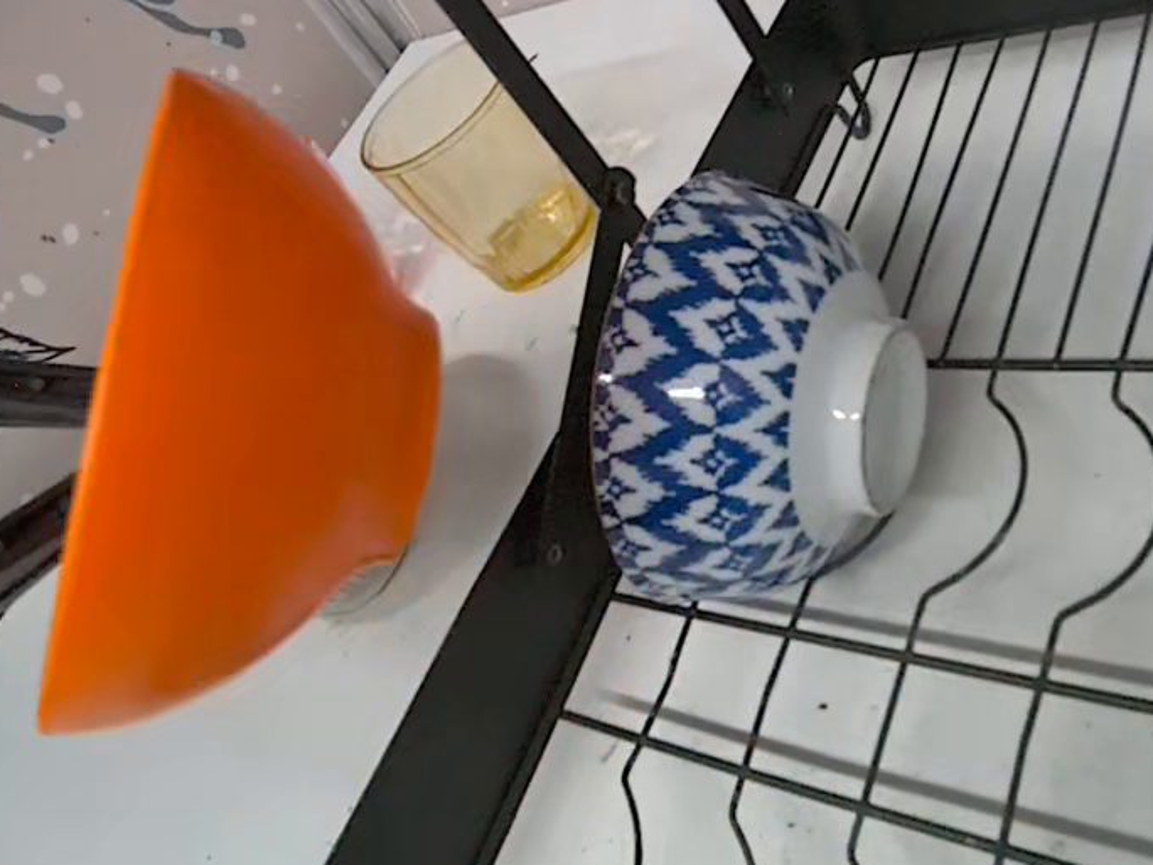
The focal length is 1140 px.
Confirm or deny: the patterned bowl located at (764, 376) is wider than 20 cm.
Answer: nope
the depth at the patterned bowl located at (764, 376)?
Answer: approx. 27.4 cm
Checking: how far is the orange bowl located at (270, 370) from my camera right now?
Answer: approx. 21.4 cm
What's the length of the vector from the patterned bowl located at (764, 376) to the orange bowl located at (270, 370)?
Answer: approx. 11.7 cm
